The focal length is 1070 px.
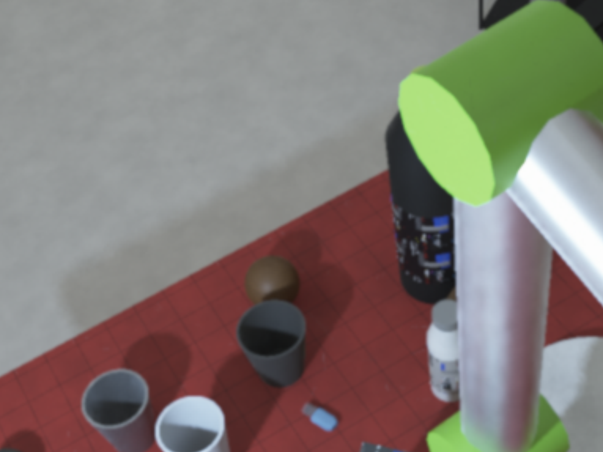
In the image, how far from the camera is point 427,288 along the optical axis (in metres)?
1.202

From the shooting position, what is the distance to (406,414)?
1138 mm

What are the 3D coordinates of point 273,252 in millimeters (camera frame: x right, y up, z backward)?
(-34, -33, -1304)

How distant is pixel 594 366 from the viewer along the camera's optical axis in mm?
1134

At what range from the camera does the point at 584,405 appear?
111.2 cm

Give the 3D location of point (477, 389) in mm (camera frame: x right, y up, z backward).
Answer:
(130, -120, -784)

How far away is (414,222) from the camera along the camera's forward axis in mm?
1118

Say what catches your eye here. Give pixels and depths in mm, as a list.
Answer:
- cup (194, 435): 1110 mm

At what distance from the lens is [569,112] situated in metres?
0.561

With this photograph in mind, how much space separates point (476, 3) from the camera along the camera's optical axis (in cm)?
246.4

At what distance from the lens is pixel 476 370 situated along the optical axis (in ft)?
2.510

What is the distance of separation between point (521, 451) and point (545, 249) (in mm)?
258
